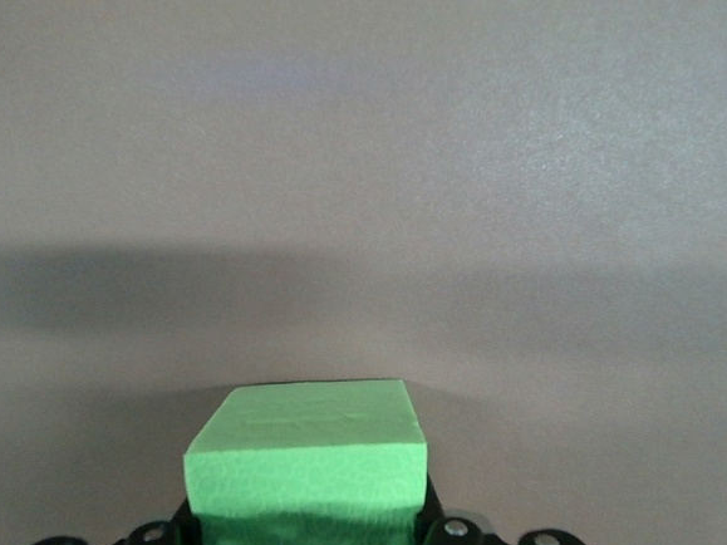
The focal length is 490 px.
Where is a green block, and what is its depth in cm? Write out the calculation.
Pixel: (305, 474)
Opposite edges: (187, 491), (425, 491)
Apparent span = 425 - 187 = 238 px
Actual span ≈ 5.9 cm
Depth = focal length · actual span / apparent span = 490 · 5.9 / 238 = 12.1 cm
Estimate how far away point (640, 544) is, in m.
0.184
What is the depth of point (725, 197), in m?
0.162
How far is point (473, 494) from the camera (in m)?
0.184
